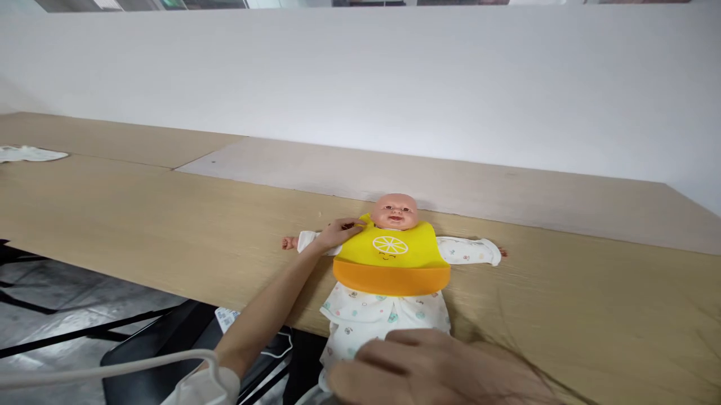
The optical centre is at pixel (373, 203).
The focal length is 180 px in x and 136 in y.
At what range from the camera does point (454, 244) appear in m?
0.410

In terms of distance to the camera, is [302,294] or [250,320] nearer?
[250,320]

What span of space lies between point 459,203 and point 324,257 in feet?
1.460

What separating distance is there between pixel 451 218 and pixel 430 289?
0.293 m

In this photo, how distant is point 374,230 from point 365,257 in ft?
0.302

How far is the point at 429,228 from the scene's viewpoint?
0.417m

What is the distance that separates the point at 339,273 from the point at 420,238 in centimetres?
18.7

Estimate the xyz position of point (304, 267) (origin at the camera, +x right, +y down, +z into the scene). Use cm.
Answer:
(-13.2, 16.1, 33.3)

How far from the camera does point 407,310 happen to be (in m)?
0.274

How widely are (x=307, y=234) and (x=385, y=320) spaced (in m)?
0.272

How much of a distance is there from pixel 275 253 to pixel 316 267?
0.382ft

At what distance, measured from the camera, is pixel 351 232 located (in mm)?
391

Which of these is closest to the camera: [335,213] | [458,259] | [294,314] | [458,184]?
[294,314]

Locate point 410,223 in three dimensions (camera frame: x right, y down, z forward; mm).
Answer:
(81, 57, 388)

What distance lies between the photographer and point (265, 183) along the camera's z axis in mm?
623

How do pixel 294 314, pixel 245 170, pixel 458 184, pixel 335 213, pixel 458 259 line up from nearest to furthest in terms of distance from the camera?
1. pixel 294 314
2. pixel 458 259
3. pixel 335 213
4. pixel 458 184
5. pixel 245 170

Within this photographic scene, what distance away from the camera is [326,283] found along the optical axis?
37.0 cm

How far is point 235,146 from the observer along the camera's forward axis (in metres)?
0.807

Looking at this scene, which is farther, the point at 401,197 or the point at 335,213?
the point at 335,213

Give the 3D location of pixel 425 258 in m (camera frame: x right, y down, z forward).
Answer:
(0.099, 0.141, 0.339)

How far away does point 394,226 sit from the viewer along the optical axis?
382 millimetres

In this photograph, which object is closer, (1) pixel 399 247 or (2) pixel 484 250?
(1) pixel 399 247

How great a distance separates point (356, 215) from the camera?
502 mm
